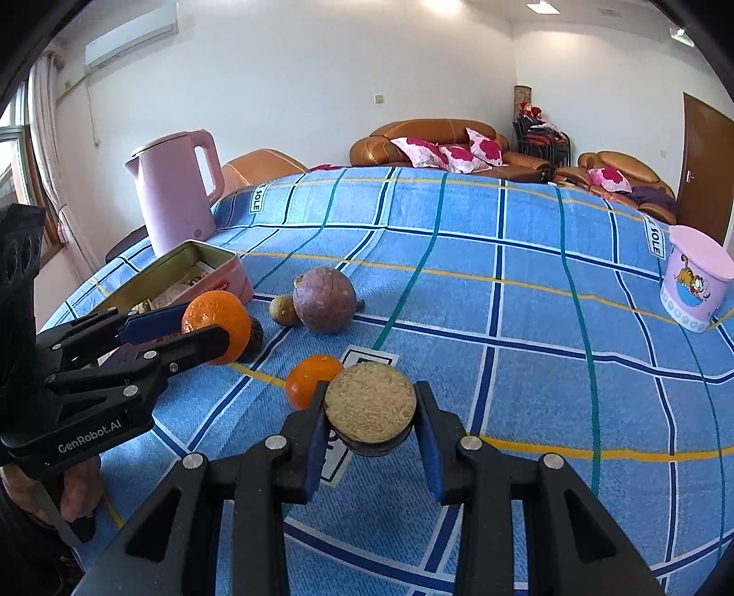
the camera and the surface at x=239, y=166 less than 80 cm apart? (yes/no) no
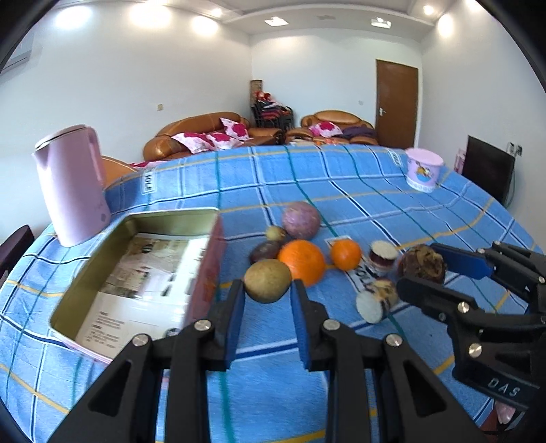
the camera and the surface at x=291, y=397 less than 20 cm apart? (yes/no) yes
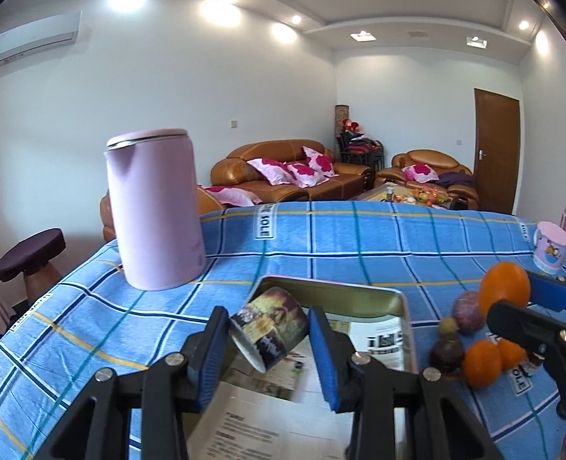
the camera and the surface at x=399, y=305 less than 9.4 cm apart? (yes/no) no
